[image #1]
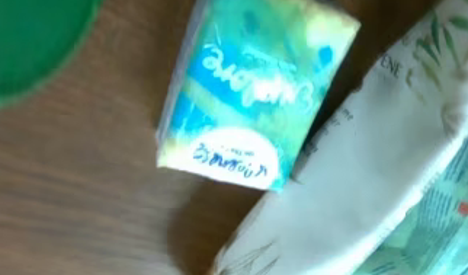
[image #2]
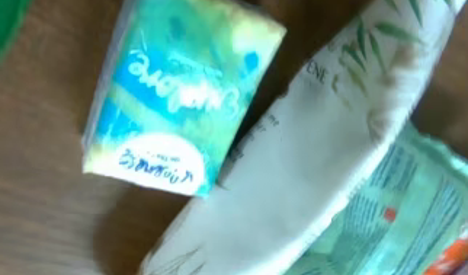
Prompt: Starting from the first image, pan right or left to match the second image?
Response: right

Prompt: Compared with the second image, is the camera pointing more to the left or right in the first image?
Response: left

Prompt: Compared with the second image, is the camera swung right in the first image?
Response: no

